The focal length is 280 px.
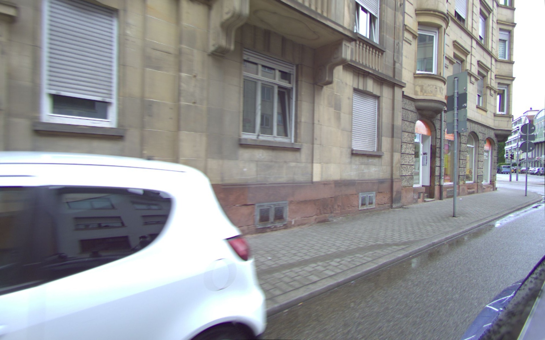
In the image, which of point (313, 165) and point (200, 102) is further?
point (313, 165)

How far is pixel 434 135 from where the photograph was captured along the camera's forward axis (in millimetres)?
11857

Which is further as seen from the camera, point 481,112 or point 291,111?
point 481,112

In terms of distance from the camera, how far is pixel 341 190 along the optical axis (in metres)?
7.53

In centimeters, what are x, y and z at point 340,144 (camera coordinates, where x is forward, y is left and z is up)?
(752, -191, 58)

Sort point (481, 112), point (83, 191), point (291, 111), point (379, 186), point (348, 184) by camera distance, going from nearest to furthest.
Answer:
point (83, 191), point (291, 111), point (348, 184), point (379, 186), point (481, 112)

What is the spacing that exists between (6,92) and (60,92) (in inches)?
23.3

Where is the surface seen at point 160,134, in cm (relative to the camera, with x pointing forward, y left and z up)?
(458, 176, 51)

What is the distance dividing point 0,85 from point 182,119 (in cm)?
219

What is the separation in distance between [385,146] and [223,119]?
6.12 meters

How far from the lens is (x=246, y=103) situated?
20.0 ft

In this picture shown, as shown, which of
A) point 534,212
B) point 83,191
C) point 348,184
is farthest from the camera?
point 534,212

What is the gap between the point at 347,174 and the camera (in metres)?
7.85

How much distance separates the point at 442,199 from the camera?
39.1 feet

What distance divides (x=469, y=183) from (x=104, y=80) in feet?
54.1

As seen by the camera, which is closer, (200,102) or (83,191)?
(83,191)

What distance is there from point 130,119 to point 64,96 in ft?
3.07

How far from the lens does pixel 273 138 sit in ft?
20.0

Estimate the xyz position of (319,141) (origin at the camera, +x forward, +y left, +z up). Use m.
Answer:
(6.73, -1.21, 0.59)

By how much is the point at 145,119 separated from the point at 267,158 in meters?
2.40

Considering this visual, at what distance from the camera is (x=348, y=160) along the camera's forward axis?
7890 millimetres

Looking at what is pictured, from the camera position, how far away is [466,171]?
46.0 feet

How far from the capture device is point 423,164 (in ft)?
37.4
